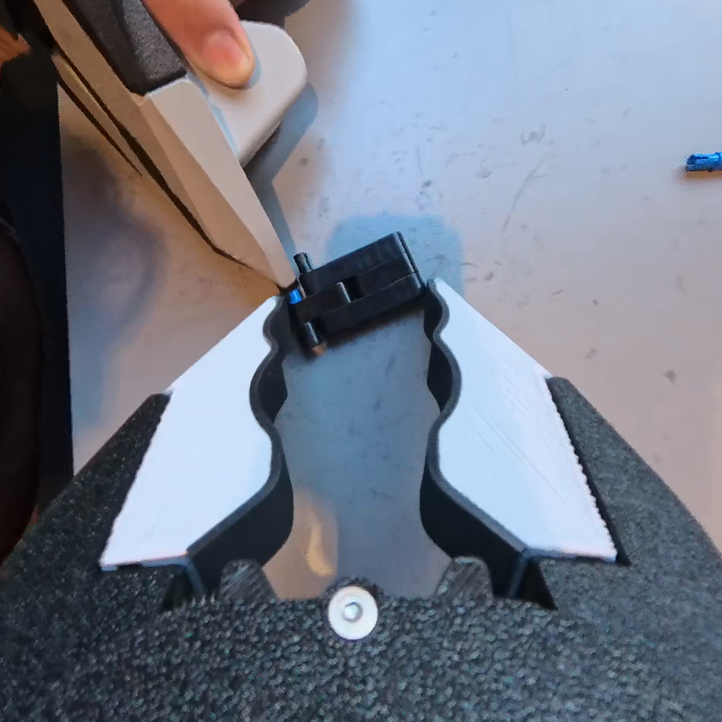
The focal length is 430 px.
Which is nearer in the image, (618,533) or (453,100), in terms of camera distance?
(618,533)

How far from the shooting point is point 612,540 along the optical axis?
6.6cm

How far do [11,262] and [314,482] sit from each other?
246 mm

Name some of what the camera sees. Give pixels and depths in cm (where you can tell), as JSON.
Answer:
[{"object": "grey table", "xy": [565, 324], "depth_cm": 14.6}, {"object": "small black lego assembly", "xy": [359, 288], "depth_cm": 14.7}, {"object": "short blue pin", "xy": [294, 298]}]

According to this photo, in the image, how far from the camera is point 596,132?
5.83 inches

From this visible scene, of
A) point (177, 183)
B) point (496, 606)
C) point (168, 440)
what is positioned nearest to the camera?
point (496, 606)

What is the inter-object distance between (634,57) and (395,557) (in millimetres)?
193

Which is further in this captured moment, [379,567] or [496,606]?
[379,567]

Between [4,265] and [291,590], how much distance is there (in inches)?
9.98

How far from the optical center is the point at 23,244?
26.8cm

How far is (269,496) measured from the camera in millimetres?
71

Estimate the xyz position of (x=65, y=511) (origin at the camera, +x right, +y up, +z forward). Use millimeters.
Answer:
(-46, -23, 68)

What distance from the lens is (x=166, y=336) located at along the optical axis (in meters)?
0.16

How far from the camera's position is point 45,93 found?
27.7 cm

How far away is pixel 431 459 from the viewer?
3.08 inches

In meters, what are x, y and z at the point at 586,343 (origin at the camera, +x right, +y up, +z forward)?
(0.075, 0.006, 0.144)

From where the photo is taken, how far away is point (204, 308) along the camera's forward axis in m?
0.16

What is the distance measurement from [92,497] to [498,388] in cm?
7.9
